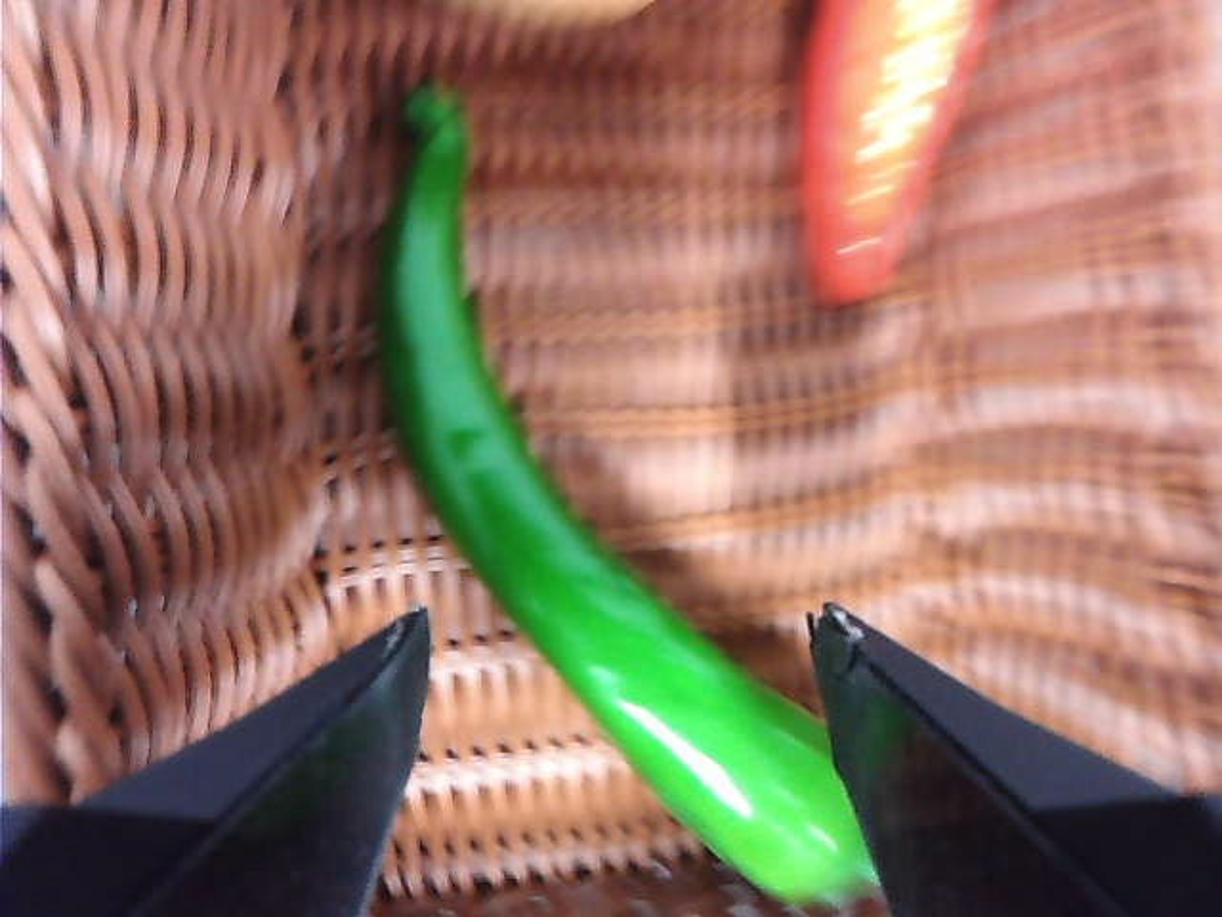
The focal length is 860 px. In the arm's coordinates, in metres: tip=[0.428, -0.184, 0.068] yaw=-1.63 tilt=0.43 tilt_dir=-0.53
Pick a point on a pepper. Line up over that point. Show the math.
Pepper: at (552, 575)
Spot straight below the gripper: (604, 616)
Offset right in the picture ≈ -0.008 m
Offset up in the picture ≈ 0.008 m
Picture right, in the arm's axes = (cos(yaw), sin(yaw)) = (cos(-1.63), sin(-1.63)) = (-0.059, -0.998)
Picture up, in the arm's axes = (-sin(yaw), cos(yaw)) = (0.998, -0.059)
Move = offset right · picture right + offset up · picture up = -0.008 · (-0.059, -0.998) + 0.008 · (0.998, -0.059) = (0.008, 0.008) m
Target = tip + move = (0.428, -0.184) + (0.008, 0.008) = (0.436, -0.176) m
Distance to move = √(0.008² + 0.008²) = 0.011 m
Lined up to begin with (within 0.02 m)? 0.011 < 0.02, so yes
